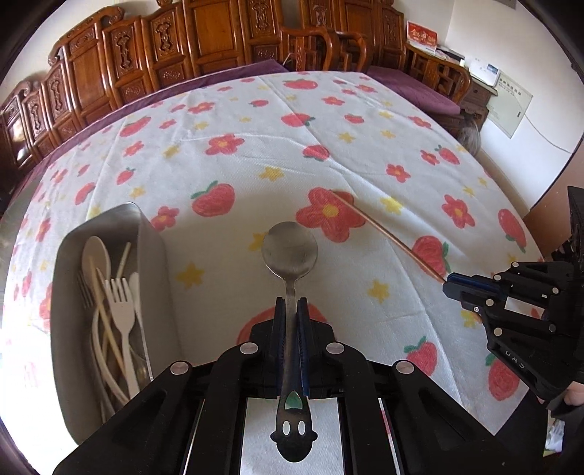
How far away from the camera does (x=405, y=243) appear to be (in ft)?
0.676

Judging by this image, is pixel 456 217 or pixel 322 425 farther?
pixel 456 217

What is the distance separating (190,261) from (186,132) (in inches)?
9.66

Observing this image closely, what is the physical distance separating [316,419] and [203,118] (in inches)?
17.35

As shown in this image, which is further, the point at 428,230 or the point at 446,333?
the point at 428,230

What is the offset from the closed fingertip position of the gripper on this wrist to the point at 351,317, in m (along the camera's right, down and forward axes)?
(0.048, 0.021, 0.040)

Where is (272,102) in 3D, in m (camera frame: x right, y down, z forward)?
(-0.036, -0.269, 0.351)

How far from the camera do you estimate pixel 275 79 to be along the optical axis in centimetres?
43.2

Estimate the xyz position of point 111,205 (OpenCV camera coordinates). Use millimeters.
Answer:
(-245, -59, 230)

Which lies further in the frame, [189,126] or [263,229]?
[189,126]

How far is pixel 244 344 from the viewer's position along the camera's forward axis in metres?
0.082

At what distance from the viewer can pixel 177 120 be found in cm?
33.1

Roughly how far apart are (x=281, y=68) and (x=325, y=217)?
3.068 feet

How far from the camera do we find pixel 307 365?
75 mm

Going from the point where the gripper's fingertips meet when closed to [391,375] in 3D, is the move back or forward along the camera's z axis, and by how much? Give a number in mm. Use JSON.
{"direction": "back", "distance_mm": 64}

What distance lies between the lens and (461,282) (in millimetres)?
146

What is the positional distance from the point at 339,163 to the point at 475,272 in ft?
0.697

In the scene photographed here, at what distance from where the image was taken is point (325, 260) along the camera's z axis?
196mm

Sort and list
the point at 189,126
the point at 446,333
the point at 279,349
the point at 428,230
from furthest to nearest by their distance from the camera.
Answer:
1. the point at 189,126
2. the point at 428,230
3. the point at 446,333
4. the point at 279,349

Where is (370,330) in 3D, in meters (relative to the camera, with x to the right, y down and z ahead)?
(0.064, 0.066, 0.166)

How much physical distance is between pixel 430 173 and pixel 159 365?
1.218 feet

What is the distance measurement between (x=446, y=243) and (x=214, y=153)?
0.310 metres

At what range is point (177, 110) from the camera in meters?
0.357

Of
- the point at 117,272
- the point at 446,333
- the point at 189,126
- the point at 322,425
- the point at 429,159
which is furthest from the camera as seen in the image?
the point at 189,126

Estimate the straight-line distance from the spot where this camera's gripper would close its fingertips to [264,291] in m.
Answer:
0.056

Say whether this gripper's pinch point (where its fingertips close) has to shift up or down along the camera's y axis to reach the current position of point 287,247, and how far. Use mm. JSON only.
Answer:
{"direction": "up", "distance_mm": 36}

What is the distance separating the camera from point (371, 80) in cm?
46.9
